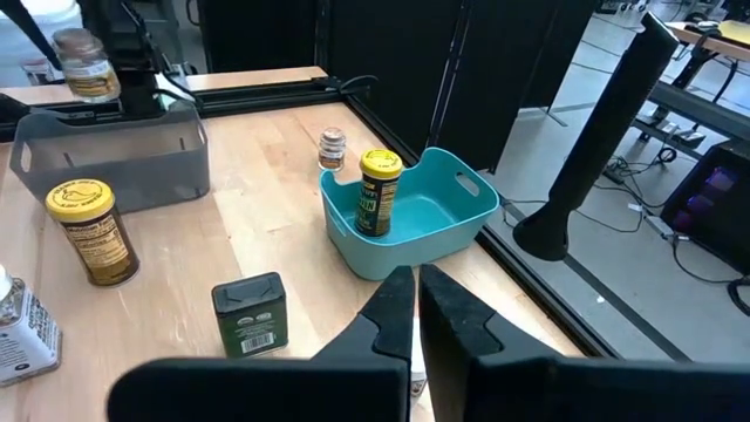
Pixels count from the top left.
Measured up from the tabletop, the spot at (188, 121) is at 47 mm.
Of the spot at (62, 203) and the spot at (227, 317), the spot at (62, 203) is higher.
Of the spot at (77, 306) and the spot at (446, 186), the spot at (446, 186) is higher.
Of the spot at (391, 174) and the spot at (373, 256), the spot at (391, 174) is higher.
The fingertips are 267 mm off the tabletop.
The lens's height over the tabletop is 351 mm.
